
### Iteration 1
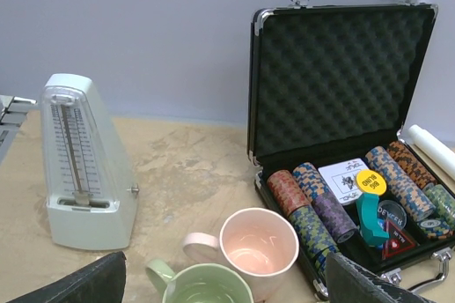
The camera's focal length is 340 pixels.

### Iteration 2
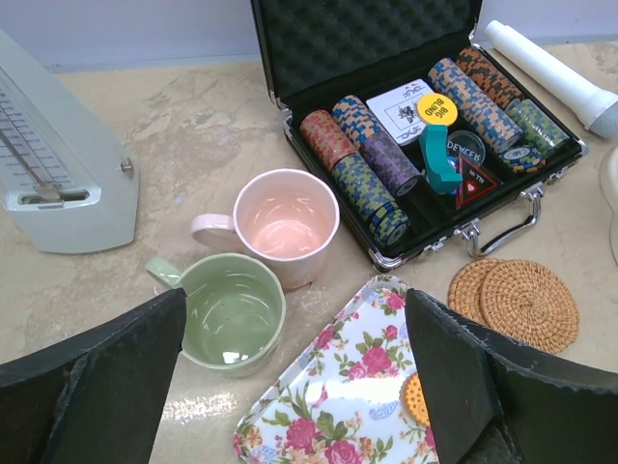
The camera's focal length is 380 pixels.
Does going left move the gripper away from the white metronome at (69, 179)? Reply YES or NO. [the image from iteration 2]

NO

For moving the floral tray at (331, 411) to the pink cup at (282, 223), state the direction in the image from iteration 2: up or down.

up

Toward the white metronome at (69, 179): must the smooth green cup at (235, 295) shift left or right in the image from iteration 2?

left

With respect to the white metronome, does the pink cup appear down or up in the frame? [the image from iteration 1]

down

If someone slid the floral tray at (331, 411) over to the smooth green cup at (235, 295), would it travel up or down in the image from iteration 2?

up

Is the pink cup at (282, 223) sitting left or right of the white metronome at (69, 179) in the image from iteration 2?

right

